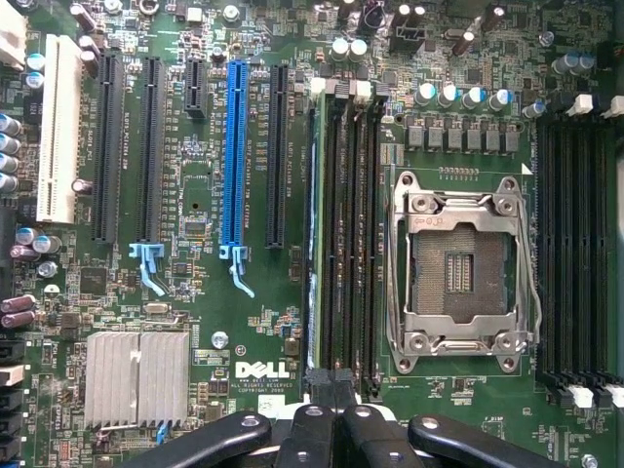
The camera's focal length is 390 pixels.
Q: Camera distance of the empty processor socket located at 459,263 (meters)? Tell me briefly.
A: The distance from the camera to the empty processor socket located at 459,263 is 0.200m.
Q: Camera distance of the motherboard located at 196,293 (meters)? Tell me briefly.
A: The distance from the camera to the motherboard located at 196,293 is 0.190m.
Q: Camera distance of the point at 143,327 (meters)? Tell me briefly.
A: The distance from the camera to the point at 143,327 is 0.187m.
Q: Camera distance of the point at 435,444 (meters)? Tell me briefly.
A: The distance from the camera to the point at 435,444 is 0.085m.
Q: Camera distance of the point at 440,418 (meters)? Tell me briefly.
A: The distance from the camera to the point at 440,418 is 0.093m.
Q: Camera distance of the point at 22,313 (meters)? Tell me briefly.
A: The distance from the camera to the point at 22,313 is 0.177m.
